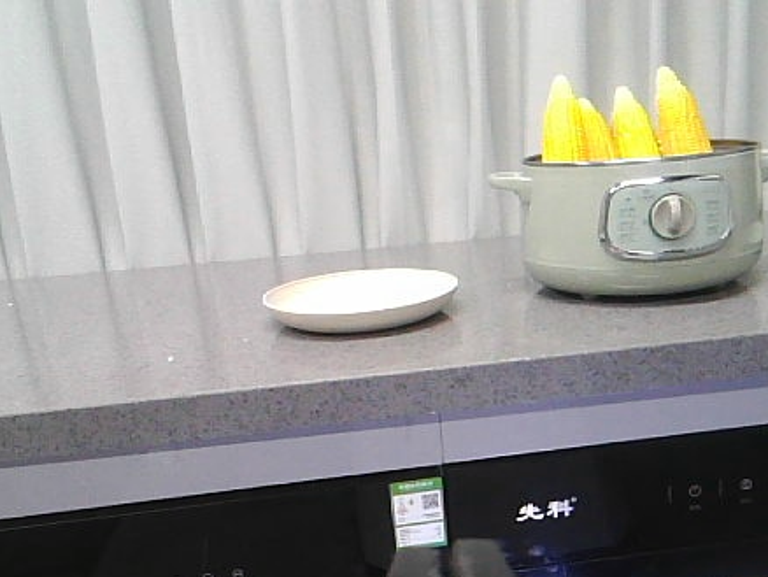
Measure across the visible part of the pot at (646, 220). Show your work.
Real span ≈ 22.5 cm
Edge pixels: (524, 231), (761, 211)
Apparent span = √((761 − 524)² + (231 − 211)²) = 238 px
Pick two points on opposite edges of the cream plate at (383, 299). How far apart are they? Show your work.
Real span ≈ 18.7 cm
Edge pixels: (267, 306), (451, 295)
Apparent span = √((451 − 267)² + (306 − 295)²) = 184 px
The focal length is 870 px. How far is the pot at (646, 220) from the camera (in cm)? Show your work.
Distance = focal length × real span ÷ apparent span = 870 × 22.5 ÷ 238 = 82.2 cm
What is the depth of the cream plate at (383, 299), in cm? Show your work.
Distance = focal length × real span ÷ apparent span = 870 × 18.7 ÷ 184 = 88.4 cm
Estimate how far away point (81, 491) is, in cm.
68.8
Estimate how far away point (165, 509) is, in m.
0.70
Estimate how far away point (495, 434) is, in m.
0.72
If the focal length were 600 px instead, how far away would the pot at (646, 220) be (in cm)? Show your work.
Distance = focal length × real span ÷ apparent span = 600 × 22.5 ÷ 238 = 56.7 cm
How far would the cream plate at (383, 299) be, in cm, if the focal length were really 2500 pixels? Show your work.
Distance = focal length × real span ÷ apparent span = 2500 × 18.7 ÷ 184 = 254.1 cm
